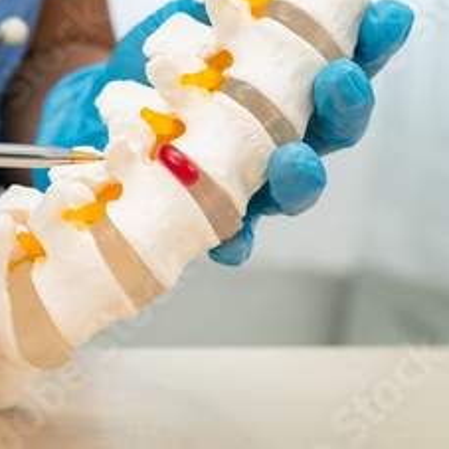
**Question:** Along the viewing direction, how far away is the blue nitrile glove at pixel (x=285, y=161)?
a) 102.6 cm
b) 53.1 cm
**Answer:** b

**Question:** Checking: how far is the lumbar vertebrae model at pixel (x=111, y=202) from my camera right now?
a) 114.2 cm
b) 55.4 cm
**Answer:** b

